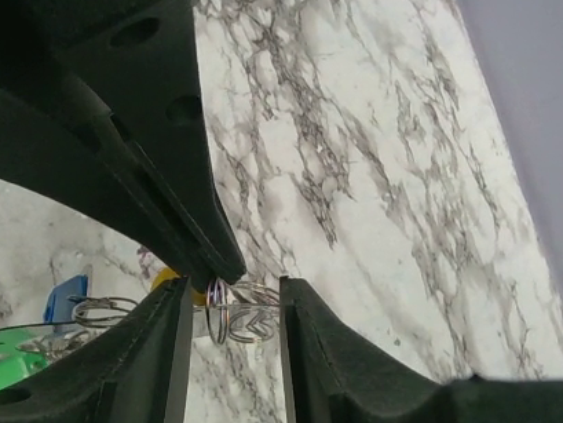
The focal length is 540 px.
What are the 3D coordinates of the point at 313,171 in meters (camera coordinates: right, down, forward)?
(0.027, -0.035, 0.476)

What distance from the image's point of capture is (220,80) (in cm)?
44.4

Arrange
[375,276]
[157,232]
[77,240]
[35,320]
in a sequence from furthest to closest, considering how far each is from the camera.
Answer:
[375,276] → [77,240] → [35,320] → [157,232]

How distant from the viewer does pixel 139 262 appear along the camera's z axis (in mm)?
362

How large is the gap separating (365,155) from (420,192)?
0.254 ft

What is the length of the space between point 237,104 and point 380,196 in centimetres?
16.5

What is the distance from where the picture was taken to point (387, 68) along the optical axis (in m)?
0.577

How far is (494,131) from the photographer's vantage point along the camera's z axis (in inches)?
26.30

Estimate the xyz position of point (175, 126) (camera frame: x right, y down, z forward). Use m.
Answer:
(-0.022, -0.018, 0.112)

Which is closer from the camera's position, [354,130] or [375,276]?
[375,276]

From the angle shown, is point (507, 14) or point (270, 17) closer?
point (270, 17)

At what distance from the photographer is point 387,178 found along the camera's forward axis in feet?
1.737

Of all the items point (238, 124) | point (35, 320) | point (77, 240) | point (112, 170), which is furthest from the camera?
point (238, 124)

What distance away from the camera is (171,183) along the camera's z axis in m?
0.127

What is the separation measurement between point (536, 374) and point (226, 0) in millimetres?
494

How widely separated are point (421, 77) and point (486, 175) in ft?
0.443

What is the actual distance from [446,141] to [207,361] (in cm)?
37.6

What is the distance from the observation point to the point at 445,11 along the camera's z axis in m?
0.677

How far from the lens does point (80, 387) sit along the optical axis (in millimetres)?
74

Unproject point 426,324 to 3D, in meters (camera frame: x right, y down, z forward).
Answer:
(0.134, 0.105, 0.506)

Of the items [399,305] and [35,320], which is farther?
[399,305]

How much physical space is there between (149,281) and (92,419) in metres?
0.305

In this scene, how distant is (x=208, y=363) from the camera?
0.371 meters
